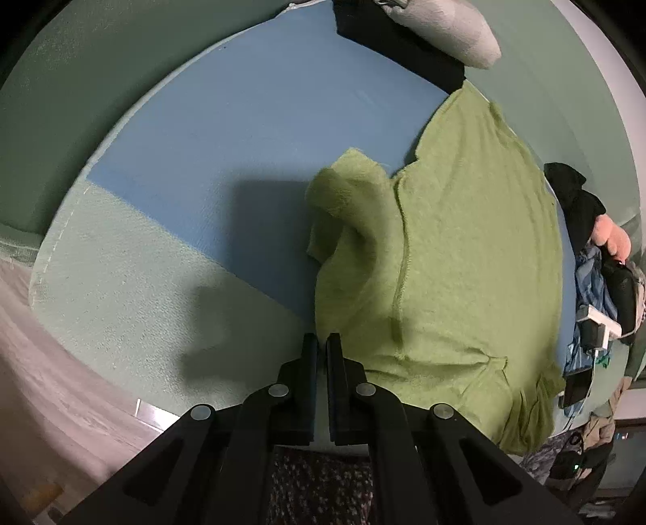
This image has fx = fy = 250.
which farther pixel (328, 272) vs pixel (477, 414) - Pixel (477, 414).
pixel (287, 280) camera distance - 15.0 centimetres.
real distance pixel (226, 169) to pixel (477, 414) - 31.5 centimetres.
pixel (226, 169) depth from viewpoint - 14.7 centimetres.
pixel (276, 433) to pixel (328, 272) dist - 9.6 centimetres.
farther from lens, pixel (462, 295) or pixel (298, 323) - Pixel (462, 295).
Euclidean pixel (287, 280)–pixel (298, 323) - 2.7 centimetres.
